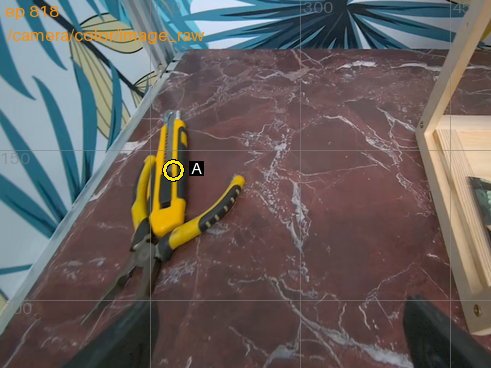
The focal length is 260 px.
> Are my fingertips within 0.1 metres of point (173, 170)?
No.
